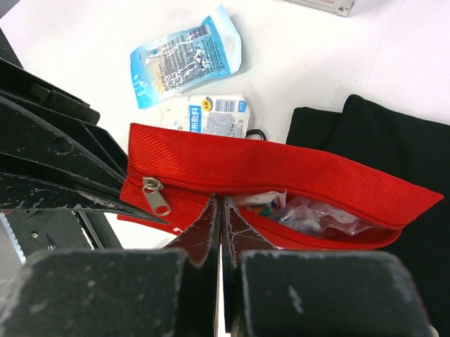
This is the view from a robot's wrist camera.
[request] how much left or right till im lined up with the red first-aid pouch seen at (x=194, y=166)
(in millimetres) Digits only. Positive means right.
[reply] -13
